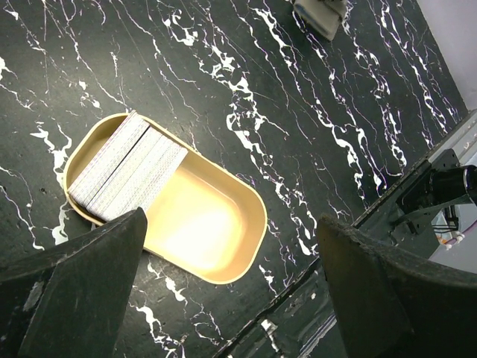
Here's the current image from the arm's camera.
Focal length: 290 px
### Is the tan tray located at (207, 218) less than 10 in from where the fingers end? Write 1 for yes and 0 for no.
1

